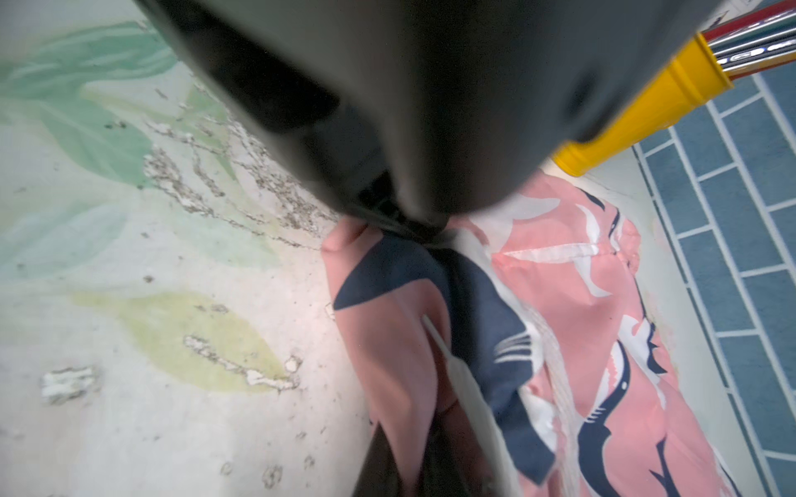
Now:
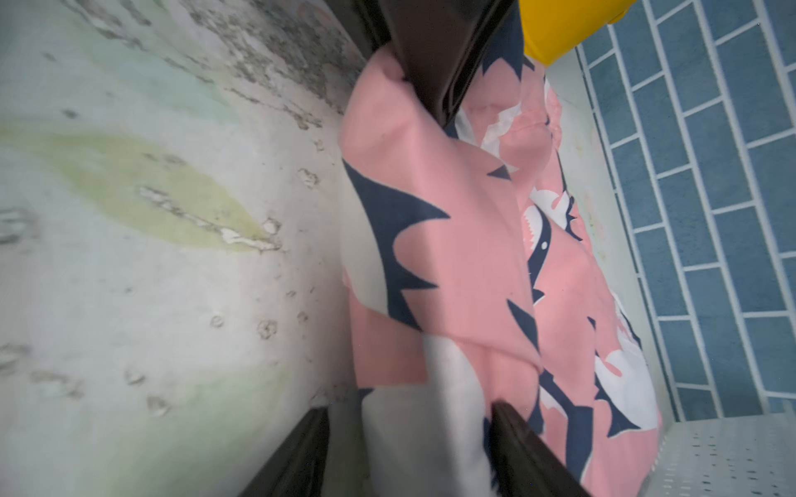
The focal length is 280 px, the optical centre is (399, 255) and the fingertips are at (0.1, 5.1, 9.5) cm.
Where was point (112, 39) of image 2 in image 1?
[193, 212]
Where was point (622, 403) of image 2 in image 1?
out of view
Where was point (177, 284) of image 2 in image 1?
[199, 430]
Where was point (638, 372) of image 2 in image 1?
out of view
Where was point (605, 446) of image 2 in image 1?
out of view
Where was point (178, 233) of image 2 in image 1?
[209, 378]
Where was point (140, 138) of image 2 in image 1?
[196, 292]
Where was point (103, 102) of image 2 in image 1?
[175, 265]
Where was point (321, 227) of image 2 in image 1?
[340, 361]
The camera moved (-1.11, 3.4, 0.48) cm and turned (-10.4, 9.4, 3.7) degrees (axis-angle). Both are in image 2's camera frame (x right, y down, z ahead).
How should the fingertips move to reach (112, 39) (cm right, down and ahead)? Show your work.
Same point in image 1: (193, 212)
Lens distortion: small, but non-square pixels can throw off triangulation
Depth ≈ 8.7 cm
Right of the camera ≈ -9.0 cm
Down from the camera ≈ -6.3 cm
Offset = (right, down, depth) - fingertips = (-9.0, -6.3, 8.7) - (0.1, 5.1, 9.5) = (-9.1, -11.4, -0.8) cm
Would the fingertips close on that exact spot? no
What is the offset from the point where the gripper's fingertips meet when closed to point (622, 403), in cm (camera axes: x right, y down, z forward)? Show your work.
Same point in image 1: out of view, so can't triangulate
Depth ≈ 18.5 cm
Right of the camera ≈ 14.7 cm
Down from the camera ≈ 9.1 cm
Offset = (right, down, depth) - fingertips = (14.7, 9.1, 18.5) - (0.1, 5.1, 9.5) = (14.6, 4.0, 9.0) cm
Would the fingertips close on that exact spot? no
